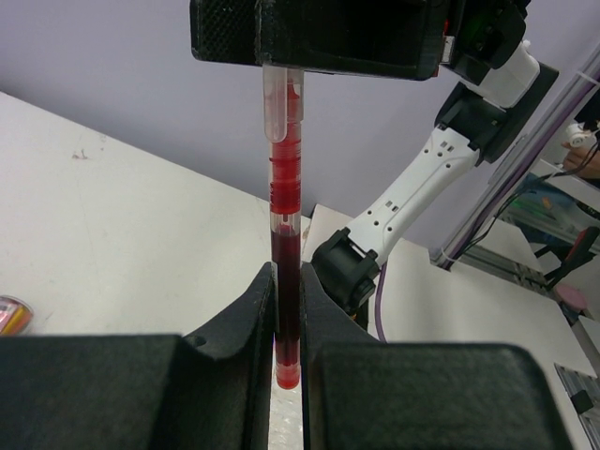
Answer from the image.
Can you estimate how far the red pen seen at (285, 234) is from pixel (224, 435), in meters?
0.06
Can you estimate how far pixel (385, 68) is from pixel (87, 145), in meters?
0.72
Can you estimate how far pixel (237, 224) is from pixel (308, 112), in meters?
0.25
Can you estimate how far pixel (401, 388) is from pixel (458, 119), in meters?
0.49
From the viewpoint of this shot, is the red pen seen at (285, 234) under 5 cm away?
nope
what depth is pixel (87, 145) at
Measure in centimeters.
68
